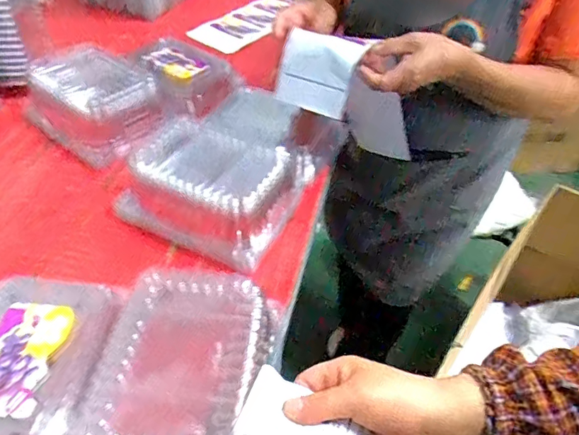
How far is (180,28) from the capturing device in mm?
1044

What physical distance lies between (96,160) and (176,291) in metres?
0.337

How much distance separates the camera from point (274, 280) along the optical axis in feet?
1.806

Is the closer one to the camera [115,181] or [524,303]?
[115,181]

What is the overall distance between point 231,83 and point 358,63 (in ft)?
0.992

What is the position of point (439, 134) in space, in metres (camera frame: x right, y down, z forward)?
(0.239, -0.132, 0.730)

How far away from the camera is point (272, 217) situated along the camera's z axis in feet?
1.839

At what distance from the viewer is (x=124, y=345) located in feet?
1.254

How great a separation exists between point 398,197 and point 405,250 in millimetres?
188

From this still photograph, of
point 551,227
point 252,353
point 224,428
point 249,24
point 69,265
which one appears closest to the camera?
point 224,428

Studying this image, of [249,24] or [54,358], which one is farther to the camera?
[249,24]

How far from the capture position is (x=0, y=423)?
1.236ft

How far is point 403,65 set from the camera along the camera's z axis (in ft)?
1.823

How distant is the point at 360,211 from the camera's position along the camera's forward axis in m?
1.039

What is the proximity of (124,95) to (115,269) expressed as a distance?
26.2 cm

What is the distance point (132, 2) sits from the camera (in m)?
1.036

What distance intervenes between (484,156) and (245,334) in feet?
1.952

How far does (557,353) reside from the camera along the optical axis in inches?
14.94

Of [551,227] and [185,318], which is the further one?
[551,227]

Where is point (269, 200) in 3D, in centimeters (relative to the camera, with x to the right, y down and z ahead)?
(-2.4, -2.0, 54.8)

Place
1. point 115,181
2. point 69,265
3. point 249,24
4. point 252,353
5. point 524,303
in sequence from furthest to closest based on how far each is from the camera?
1. point 524,303
2. point 249,24
3. point 115,181
4. point 69,265
5. point 252,353

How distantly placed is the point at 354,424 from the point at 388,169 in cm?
58.7

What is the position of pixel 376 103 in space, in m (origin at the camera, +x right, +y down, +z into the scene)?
(0.138, -0.179, 0.722)
